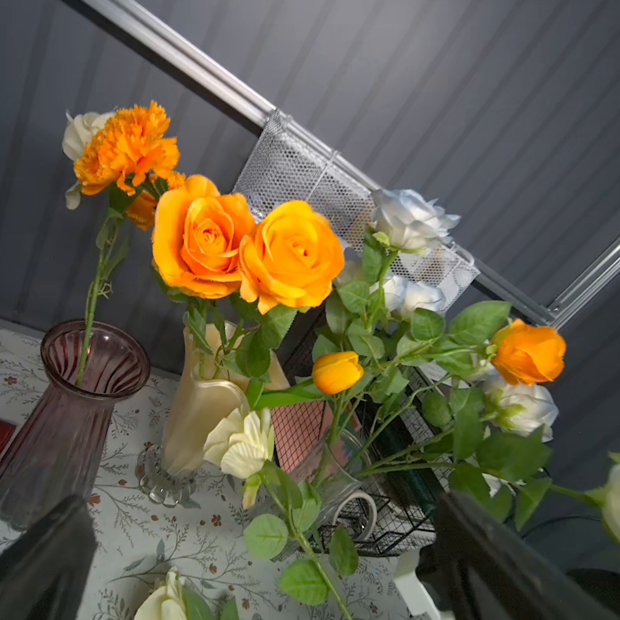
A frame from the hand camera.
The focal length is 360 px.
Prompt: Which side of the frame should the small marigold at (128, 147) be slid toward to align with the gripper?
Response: Right

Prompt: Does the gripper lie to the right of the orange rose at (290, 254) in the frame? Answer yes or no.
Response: No

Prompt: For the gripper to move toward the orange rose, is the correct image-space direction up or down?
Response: Up

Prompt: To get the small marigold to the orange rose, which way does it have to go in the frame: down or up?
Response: Down

